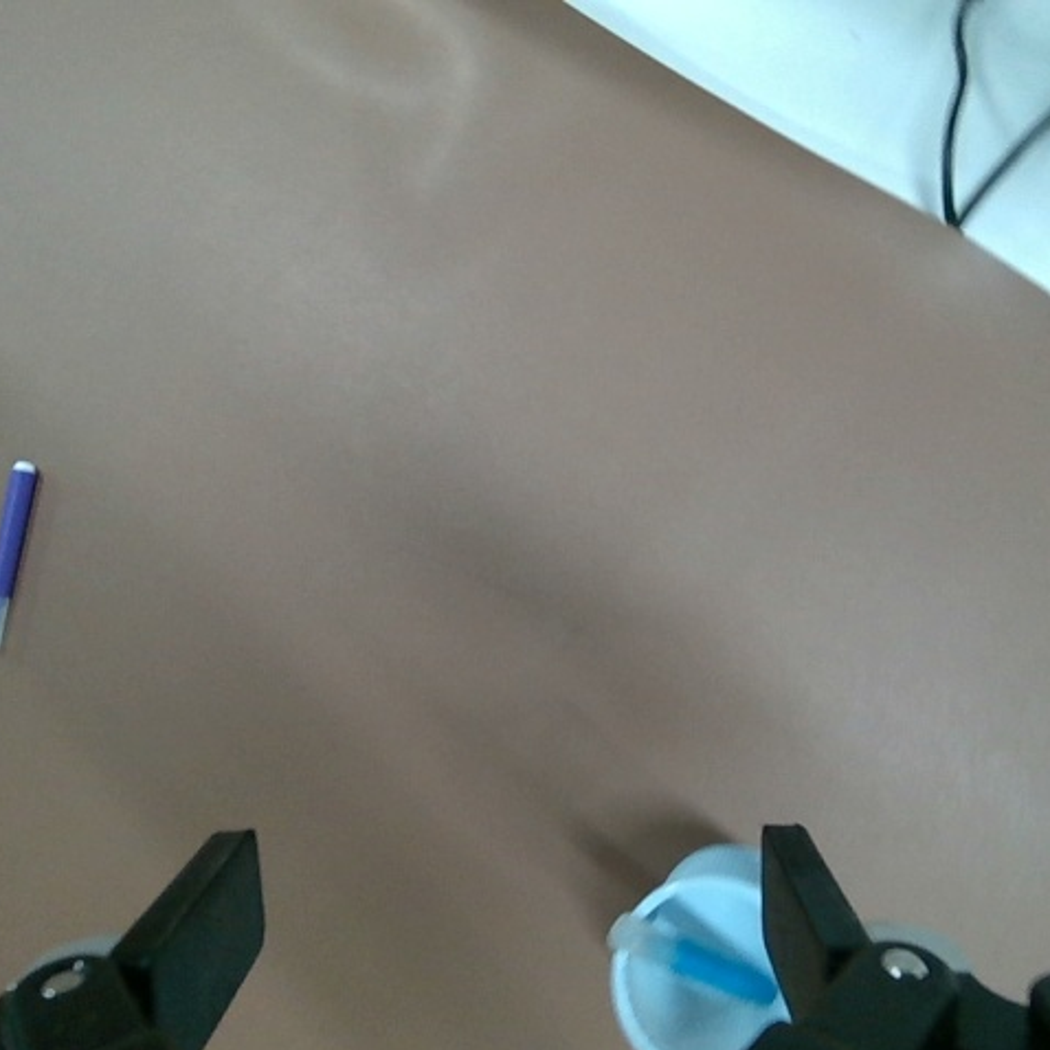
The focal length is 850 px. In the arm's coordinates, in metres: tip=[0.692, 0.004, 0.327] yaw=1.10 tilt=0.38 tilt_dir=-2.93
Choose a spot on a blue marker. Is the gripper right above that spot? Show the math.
Blue marker: pixel (712, 967)
Spot straight below the gripper: (686, 734)
Offset right in the picture ≈ 0.014 m
Offset up in the picture ≈ -0.105 m
Picture right, in the arm's axes = (cos(yaw), sin(yaw)) = (cos(1.10), sin(1.10)) = (0.454, 0.891)
Picture up, in the arm's axes = (-sin(yaw), cos(yaw)) = (-0.891, 0.454)
Move = offset right * picture right + offset up * picture up = 0.014 * (0.454, 0.891) + (-0.105) * (-0.891, 0.454) = (0.100, -0.035) m
New position = tip + move = (0.692, 0.004) + (0.100, -0.035) = (0.792, -0.031) m
Length of the move = sqrt(0.100^2 + (-0.035)^2) = 0.106 m
Lined up (within 0.02 m)? 0.106 >= 0.02, so no
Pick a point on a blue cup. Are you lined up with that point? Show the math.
Blue cup: pixel (651, 1013)
Spot straight below the gripper: (686, 734)
Offset right in the picture ≈ -0.014 m
Offset up in the picture ≈ -0.124 m
Picture right, in the arm's axes = (cos(yaw), sin(yaw)) = (cos(1.10), sin(1.10)) = (0.454, 0.891)
Picture up, in the arm's axes = (-sin(yaw), cos(yaw)) = (-0.891, 0.454)
Move = offset right * picture right + offset up * picture up = -0.014 * (0.454, 0.891) + (-0.124) * (-0.891, 0.454) = (0.104, -0.069) m
New position = tip + move = (0.692, 0.004) + (0.104, -0.069) = (0.796, -0.065) m
Length of the move = sqrt(0.104^2 + (-0.069)^2) = 0.125 m
Lined up (within 0.02 m)? 0.125 >= 0.02, so no
